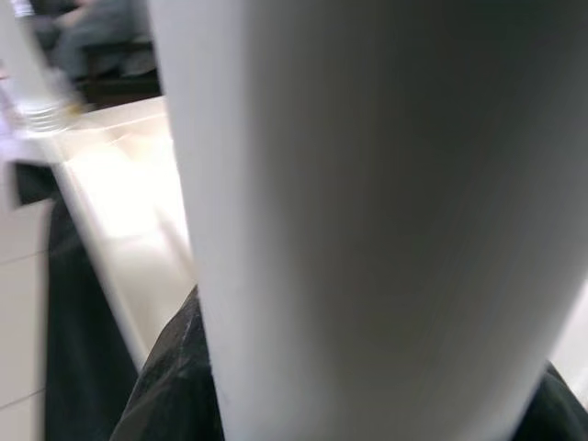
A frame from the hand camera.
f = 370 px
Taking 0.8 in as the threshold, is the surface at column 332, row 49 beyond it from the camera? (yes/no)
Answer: yes
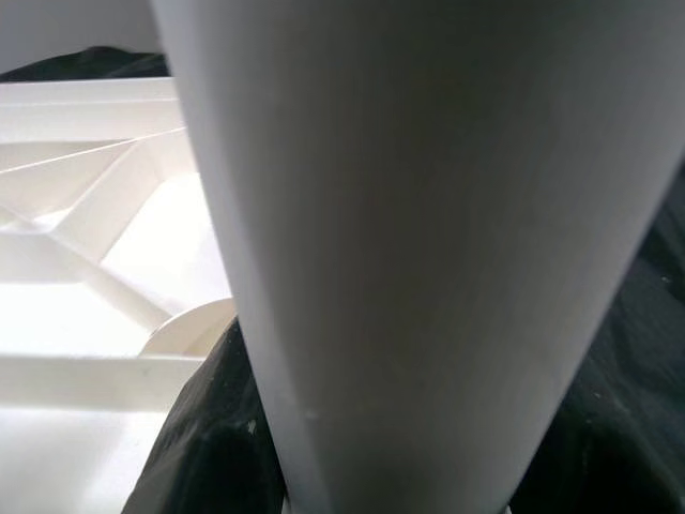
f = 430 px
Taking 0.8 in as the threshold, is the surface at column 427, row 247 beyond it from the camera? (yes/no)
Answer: yes
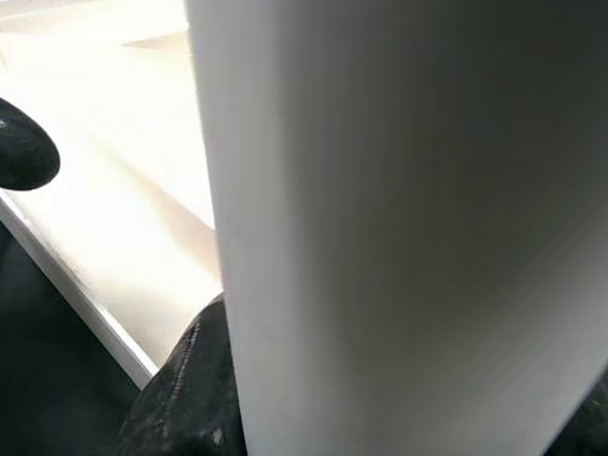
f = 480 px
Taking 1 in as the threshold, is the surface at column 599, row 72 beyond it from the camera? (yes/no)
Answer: yes
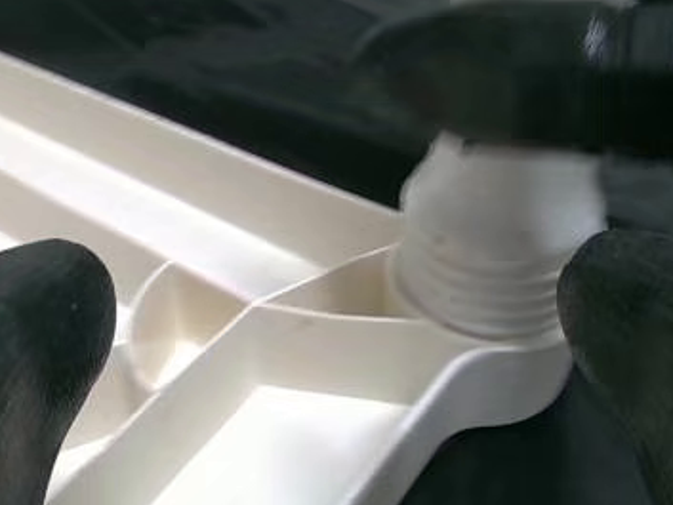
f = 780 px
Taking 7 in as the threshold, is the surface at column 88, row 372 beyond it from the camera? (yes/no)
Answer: no
